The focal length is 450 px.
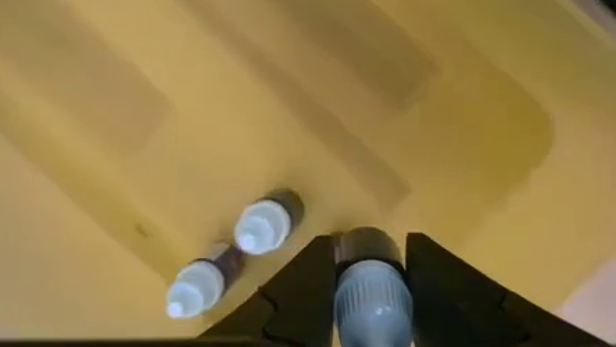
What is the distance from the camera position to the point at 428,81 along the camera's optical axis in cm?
17.5

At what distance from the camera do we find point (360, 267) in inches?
3.74

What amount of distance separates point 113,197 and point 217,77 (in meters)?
0.075

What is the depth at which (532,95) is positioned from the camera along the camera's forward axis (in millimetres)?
168

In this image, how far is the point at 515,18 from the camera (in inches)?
6.52

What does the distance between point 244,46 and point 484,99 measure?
0.099 metres

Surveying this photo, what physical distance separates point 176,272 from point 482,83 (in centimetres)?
15.7

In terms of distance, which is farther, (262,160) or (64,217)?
(64,217)

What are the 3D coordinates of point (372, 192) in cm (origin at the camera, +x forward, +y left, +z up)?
(18.7, -2.7, -0.8)

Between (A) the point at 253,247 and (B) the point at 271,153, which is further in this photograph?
(B) the point at 271,153

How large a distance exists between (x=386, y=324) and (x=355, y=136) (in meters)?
0.107

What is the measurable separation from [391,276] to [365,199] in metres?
0.096

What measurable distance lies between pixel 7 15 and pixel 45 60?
0.026 metres

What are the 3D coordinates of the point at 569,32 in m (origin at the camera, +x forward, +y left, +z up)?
(0.162, -0.098, 0.053)

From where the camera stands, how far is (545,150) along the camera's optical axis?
17.1cm

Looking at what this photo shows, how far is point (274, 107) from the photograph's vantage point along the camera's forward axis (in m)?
0.190

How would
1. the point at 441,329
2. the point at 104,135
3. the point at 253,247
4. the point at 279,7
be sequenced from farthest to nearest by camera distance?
the point at 104,135
the point at 279,7
the point at 253,247
the point at 441,329

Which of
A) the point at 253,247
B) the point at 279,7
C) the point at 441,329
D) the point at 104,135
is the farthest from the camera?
the point at 104,135

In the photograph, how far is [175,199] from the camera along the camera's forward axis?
0.205 metres

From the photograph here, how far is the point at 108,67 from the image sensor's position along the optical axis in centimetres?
20.2

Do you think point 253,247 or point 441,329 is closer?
point 441,329

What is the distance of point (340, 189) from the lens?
189 mm

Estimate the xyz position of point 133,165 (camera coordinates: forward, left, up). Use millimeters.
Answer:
(207, 78, 3)
